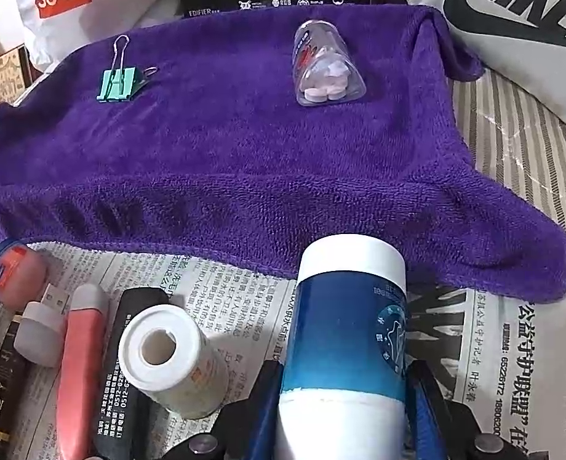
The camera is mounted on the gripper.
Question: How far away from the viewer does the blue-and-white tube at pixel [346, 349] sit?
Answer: approx. 9.1 cm

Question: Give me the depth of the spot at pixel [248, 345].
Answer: approx. 13.3 cm

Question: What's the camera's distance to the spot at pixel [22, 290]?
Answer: approx. 15.8 cm

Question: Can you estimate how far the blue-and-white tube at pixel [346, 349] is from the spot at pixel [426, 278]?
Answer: approx. 5.6 cm

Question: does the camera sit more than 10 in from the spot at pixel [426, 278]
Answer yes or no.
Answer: no

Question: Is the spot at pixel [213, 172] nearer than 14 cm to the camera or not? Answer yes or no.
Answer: no

